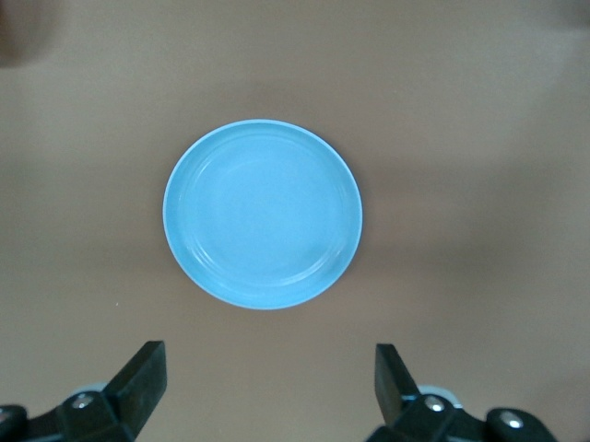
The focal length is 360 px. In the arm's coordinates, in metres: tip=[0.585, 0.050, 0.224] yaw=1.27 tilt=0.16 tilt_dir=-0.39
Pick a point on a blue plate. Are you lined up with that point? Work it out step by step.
Blue plate: at (264, 213)
Where the gripper would land: (287, 220)
Error right in the image: about -0.026 m
Error up in the image: about 0.009 m
Image right, in the arm's axes = (cos(yaw), sin(yaw)) = (cos(1.27), sin(1.27)) = (0.296, 0.955)
Image up, in the arm's axes = (-sin(yaw), cos(yaw)) = (-0.955, 0.296)
Move = error right * image right + error up * image up = -0.026 * (0.296, 0.955) + 0.009 * (-0.955, 0.296) = (-0.016, -0.022) m
Target = tip + move = (0.585, 0.050) + (-0.016, -0.022) = (0.569, 0.028) m
Distance to move = sqrt((-0.016)^2 + (-0.022)^2) = 0.027 m
Lined up (within 0.02 m)? 0.027 >= 0.02, so no
